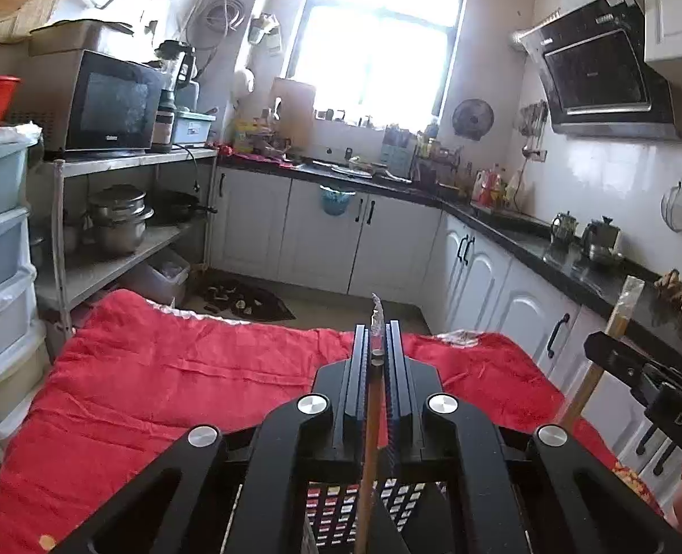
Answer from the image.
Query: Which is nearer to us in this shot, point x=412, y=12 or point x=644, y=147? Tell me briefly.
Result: Point x=644, y=147, I think.
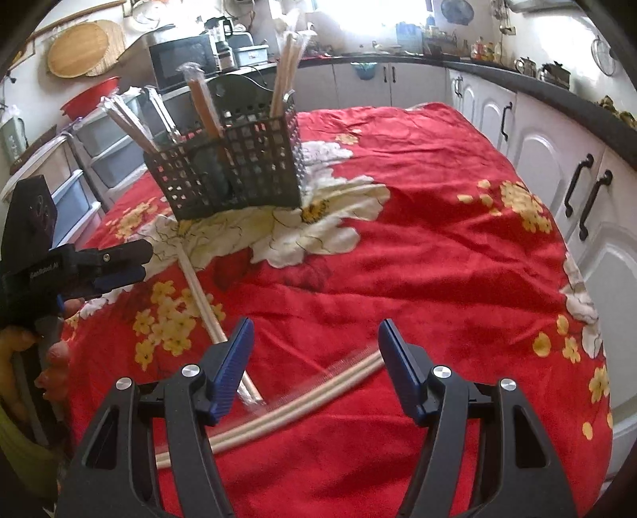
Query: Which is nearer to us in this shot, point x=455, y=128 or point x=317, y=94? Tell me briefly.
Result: Point x=455, y=128, I think.
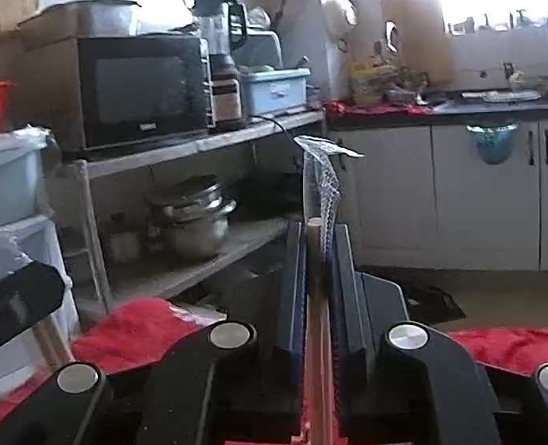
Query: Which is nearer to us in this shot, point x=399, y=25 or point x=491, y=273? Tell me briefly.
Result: Point x=491, y=273, I think.
